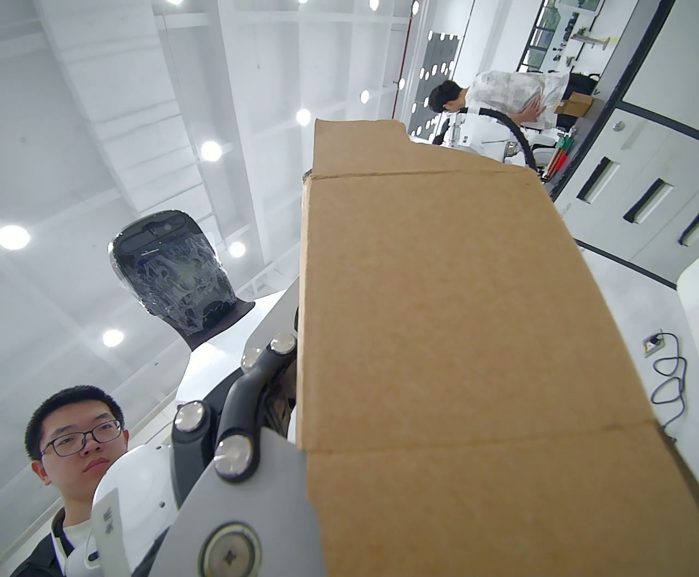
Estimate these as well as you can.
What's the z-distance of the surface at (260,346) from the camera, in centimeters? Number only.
9.3
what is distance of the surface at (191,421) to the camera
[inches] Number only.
2.9
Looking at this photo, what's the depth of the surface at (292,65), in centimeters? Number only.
399.3
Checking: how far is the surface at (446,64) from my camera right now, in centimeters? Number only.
538.9
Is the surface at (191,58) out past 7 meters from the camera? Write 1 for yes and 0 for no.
0
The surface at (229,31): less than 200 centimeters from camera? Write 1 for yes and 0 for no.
0
